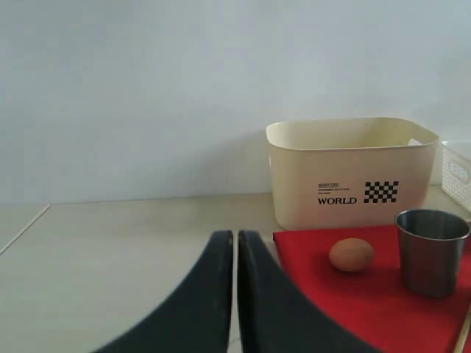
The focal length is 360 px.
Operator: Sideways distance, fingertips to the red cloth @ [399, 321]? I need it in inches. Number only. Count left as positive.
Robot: -6.6
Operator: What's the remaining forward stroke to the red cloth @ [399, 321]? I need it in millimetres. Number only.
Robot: 191
